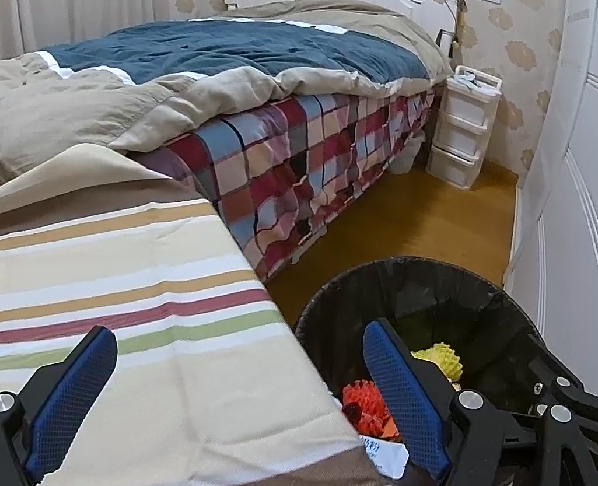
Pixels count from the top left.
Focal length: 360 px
Tell me the distance from the camera to point 380,468. No need to be exact.
28 cm.
Find the striped counter. Give the pixel, then the depth in cm. If something is missing from the image, reply 'none'.
1,308, 19 cm
